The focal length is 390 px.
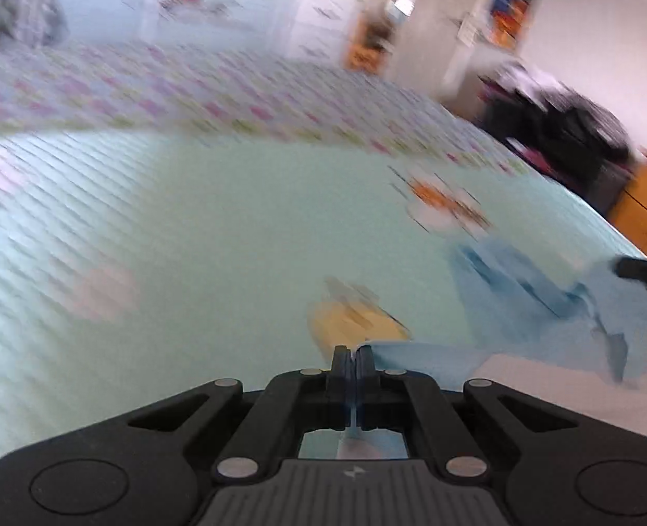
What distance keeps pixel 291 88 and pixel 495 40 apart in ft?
6.71

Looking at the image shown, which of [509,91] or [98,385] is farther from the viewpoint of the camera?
[509,91]

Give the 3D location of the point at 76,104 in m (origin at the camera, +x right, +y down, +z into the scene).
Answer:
(-0.373, -0.232, 0.458)

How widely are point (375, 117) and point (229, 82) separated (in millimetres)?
309

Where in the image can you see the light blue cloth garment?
[515, 288]

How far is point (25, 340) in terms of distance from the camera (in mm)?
179

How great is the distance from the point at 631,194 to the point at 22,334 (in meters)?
1.63

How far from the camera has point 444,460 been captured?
60mm

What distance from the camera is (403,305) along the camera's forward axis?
30.2cm

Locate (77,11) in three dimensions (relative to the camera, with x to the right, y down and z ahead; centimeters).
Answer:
(-120.6, -118.3, 128.4)

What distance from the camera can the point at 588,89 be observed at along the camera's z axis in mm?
1564

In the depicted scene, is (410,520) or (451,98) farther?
(451,98)

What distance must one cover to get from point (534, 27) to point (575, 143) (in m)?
1.08

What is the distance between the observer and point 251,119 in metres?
0.56

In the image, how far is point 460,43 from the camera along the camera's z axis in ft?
6.87

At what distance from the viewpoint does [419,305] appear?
30.6 cm

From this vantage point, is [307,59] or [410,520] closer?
[410,520]

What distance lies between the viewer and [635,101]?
1.34m
